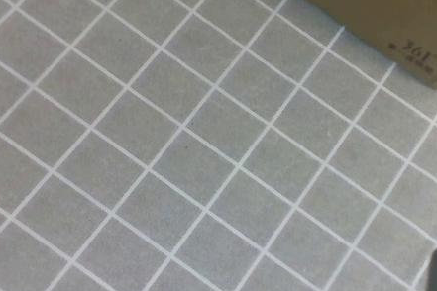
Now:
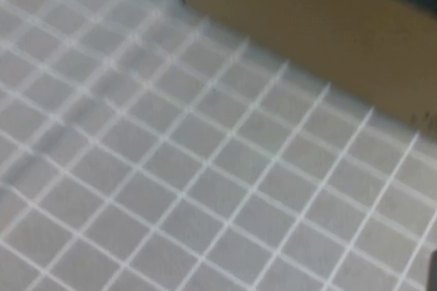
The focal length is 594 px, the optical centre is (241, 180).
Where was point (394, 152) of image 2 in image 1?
[362, 88]
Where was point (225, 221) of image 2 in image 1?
[146, 165]
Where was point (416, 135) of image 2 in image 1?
[391, 68]
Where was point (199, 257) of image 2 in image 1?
[110, 212]
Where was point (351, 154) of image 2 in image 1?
[309, 87]
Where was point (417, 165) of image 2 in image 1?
[388, 107]
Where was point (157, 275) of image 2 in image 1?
[53, 232]
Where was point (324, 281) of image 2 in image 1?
[261, 248]
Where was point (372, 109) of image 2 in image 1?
[341, 29]
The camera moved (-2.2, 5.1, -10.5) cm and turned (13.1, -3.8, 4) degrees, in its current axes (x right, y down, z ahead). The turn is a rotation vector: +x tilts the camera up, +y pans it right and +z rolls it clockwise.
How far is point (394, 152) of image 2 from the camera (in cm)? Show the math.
In image 1: (362, 88)
Lens distortion: small
Corrected for the turn = (362, 88) rotated by (-13.1, 3.8, -4) degrees = (400, 215)
Shift in y = 215 - 152 = 63 px
Pixels from centre = 215 - 180 = 35 px
Depth = (focal length × move down - pixels from centre × move ahead) / shift = (594 × 5.1 - 35 × (-10.5)) / 63 = (3029.4 - (-367.5)) / 63 = 3396.9 / 63 = 53.9 cm
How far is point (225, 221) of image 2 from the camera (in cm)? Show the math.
In image 1: (146, 165)
Lens distortion: small
Corrected for the turn = (146, 165) rotated by (-13.1, 3.8, -4) degrees = (189, 307)
Shift in y = 307 - 221 = 86 px
Pixels from centre = 307 - 180 = 127 px
Depth = (focal length × move down - pixels from centre × move ahead) / shift = (594 × 5.1 - 127 × (-10.5)) / 86 = (3029.4 - (-1333.5)) / 86 = 4362.9 / 86 = 50.7 cm
